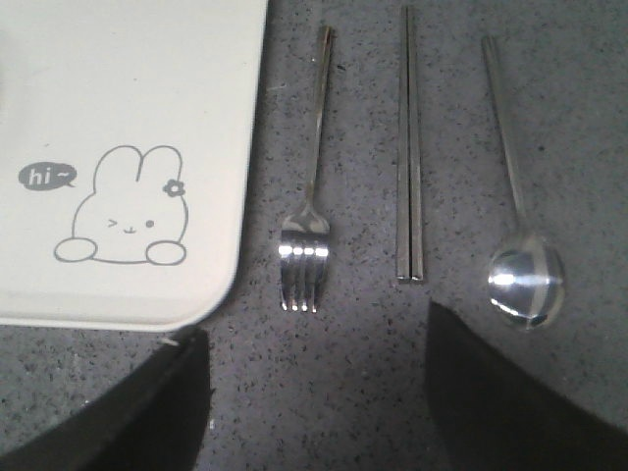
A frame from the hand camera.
Input: I want to know how far point (508, 90) is from the camera.
Output: roughly 11.4 in
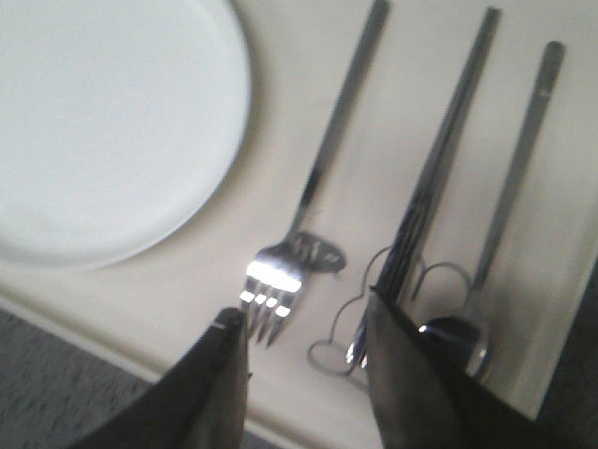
Input: I want to know how far point (328, 223) is from the camera.
Output: roughly 9.3 in
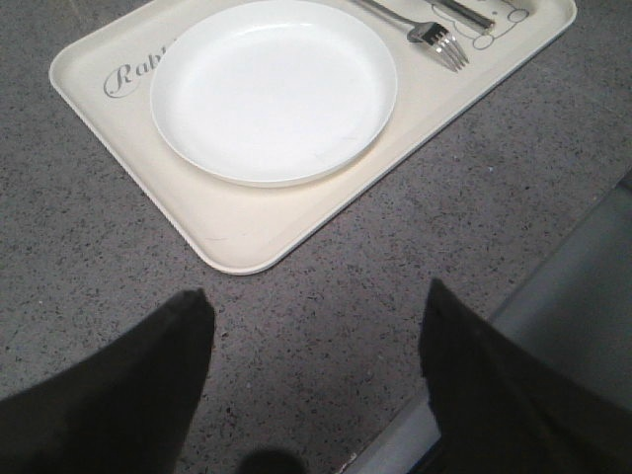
Input: I want to know how far point (301, 375) is from the camera.
Output: roughly 10.8 in
